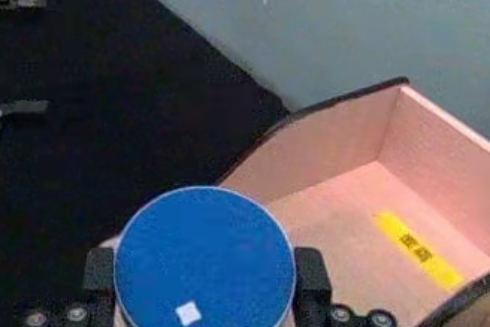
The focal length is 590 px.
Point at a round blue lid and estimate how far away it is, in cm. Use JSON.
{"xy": [205, 269], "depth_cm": 14.9}
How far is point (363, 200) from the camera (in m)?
0.320
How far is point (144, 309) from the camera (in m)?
0.144
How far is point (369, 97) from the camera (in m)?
0.309
